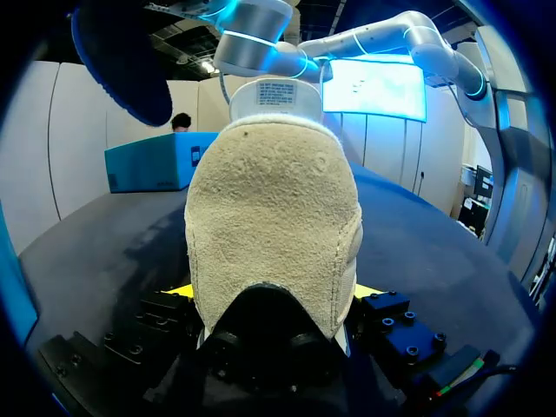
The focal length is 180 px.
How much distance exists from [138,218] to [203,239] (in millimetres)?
285

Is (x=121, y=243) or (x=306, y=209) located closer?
(x=306, y=209)

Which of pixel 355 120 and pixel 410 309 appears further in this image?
pixel 355 120

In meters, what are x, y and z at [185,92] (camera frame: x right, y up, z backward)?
(-1.363, 1.815, -2.078)

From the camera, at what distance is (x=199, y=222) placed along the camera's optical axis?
0.216 feet

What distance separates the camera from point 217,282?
6.5cm

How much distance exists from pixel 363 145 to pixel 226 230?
2218 mm

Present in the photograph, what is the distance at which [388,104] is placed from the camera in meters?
1.182

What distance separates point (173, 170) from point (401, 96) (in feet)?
5.708

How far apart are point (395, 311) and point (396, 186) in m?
0.558

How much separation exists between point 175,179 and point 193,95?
2.706m

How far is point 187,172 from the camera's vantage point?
42.6cm

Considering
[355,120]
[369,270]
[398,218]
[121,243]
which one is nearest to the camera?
[369,270]

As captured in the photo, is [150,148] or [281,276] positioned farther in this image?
[150,148]

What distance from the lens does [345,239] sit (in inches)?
2.52

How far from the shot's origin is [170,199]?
13.49 inches

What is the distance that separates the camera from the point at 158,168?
375 millimetres

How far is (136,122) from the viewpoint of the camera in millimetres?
1595

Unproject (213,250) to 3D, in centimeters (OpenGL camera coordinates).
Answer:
(-2.3, -1.4, -6.5)

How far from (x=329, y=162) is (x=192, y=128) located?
2941 mm

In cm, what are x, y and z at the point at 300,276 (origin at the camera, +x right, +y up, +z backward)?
(0.9, -2.3, -6.3)

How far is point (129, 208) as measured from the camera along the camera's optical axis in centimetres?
29.5

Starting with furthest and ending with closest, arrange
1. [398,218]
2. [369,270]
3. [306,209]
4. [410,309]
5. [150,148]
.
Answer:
[150,148]
[398,218]
[369,270]
[410,309]
[306,209]
